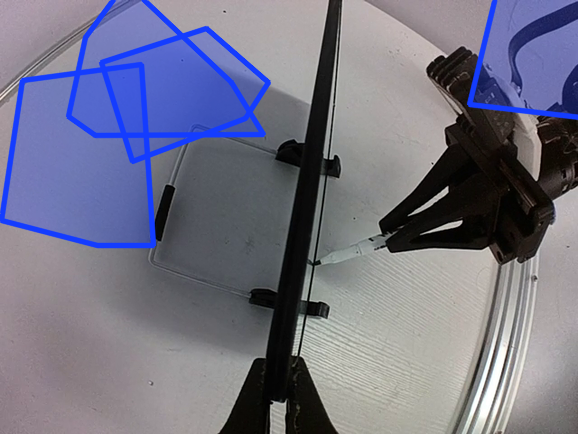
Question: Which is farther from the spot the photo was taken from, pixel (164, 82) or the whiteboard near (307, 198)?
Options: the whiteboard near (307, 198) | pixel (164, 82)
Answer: pixel (164, 82)

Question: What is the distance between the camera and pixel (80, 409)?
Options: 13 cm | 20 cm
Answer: 20 cm

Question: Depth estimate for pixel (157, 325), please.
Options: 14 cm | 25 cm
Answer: 25 cm

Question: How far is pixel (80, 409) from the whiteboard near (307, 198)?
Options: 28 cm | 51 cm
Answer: 28 cm

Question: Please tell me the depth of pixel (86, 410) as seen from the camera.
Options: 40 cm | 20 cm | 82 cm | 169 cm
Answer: 20 cm

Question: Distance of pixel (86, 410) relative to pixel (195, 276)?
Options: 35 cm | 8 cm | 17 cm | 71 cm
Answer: 17 cm

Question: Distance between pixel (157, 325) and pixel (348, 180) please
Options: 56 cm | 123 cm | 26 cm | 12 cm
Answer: 26 cm

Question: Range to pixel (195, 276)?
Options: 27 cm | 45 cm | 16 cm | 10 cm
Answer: 27 cm

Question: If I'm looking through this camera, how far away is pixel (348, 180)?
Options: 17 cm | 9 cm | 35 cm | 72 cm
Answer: 35 cm

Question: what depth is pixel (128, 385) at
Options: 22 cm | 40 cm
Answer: 22 cm

